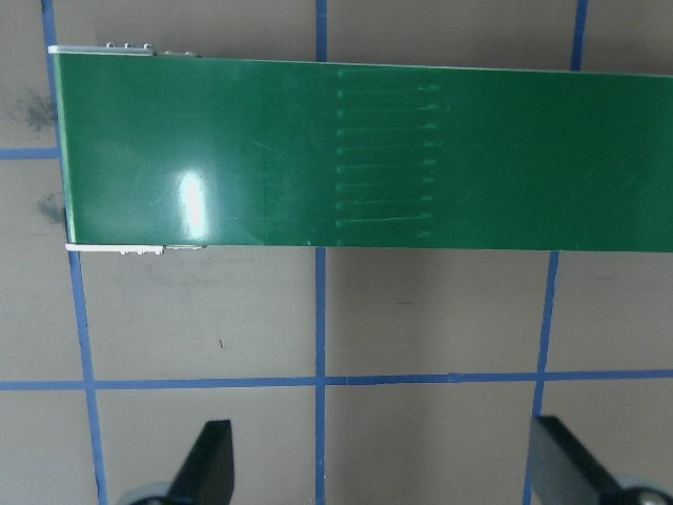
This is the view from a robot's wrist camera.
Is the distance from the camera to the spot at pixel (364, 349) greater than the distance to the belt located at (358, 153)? yes
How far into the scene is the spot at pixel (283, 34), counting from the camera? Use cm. 44.4 centimetres
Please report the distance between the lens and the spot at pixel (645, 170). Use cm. 42.5 centimetres
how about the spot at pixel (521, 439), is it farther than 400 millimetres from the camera yes
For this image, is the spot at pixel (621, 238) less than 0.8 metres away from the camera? yes
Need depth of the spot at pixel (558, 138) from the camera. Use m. 0.413 metres
